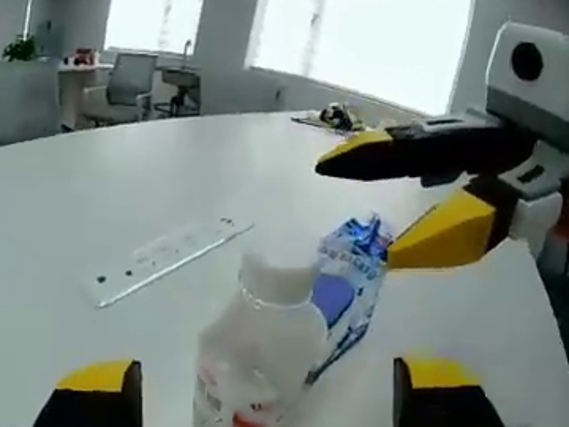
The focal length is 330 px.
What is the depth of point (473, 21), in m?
1.682
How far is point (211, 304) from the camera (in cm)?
34.8
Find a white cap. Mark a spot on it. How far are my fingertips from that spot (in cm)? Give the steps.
Where the fingertips would meet: at (261, 345), depth ≈ 12.4 cm
White cap: at (277, 282), depth ≈ 13.0 cm
Ahead = object depth − fingertip depth = 13.0 − 12.4 = 0.6 cm
Right of the fingertips ≈ 0.6 cm
Down from the fingertips ≈ -2.5 cm
Total distance = √(ahead² + right² + down²) = √(0.6² + 0.6² + (-2.5)²) = 2.6 cm
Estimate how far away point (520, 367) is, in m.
0.314
